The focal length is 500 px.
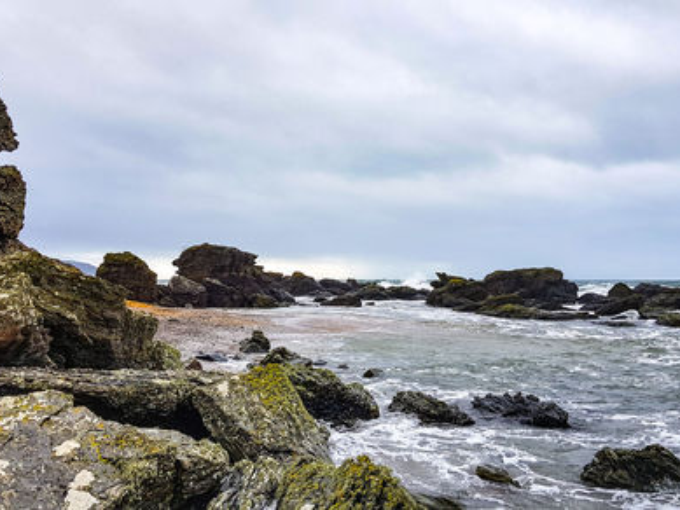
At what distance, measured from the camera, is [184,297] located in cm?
5054

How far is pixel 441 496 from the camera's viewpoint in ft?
27.7

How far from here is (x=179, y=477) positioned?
18.1ft

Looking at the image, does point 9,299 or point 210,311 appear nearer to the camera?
point 9,299

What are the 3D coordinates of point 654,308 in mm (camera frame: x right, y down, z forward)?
(32835, 5575, 53717)

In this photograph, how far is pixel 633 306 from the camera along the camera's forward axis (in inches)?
2131

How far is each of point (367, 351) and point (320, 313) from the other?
82.0 feet

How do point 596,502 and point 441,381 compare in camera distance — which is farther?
point 441,381

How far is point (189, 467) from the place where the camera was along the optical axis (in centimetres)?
560

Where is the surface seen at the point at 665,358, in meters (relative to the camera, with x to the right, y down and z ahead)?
(15.75, 5.05, 24.95)

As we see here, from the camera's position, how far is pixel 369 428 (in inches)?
486

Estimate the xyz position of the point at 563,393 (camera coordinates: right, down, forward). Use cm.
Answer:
(753, 469, 1722)

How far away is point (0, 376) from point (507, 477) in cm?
856

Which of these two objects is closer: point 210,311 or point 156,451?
point 156,451

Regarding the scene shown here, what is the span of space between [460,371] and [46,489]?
17.5m

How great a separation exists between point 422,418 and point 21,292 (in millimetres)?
9727

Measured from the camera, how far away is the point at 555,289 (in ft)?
235

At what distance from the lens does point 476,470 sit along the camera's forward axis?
968 cm

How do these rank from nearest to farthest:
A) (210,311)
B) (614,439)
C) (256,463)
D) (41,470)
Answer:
(41,470) < (256,463) < (614,439) < (210,311)

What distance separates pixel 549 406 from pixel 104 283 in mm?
12051

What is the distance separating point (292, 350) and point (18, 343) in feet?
56.4

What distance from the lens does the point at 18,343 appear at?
7.63 meters

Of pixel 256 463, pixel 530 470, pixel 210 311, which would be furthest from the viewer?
pixel 210 311
